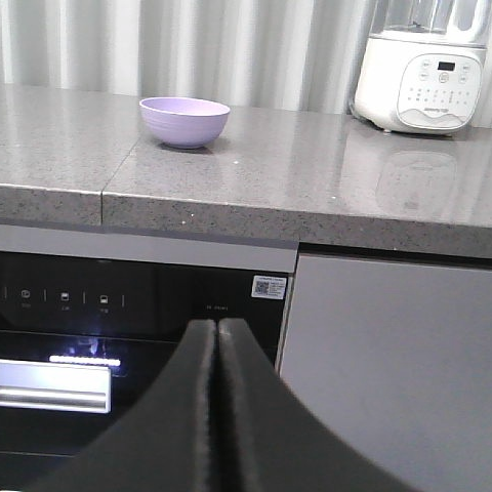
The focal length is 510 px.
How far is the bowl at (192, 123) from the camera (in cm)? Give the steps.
Physical size ≈ 12.0 cm
Opposite edges: (142, 123), (226, 123)
Apparent size = 226 - 142 = 84 px
Depth = focal length × physical size / apparent size = 510 × 12.0 / 84 = 72.9 cm
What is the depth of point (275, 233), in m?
0.573
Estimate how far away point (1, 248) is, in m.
0.600
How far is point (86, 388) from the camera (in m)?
0.685
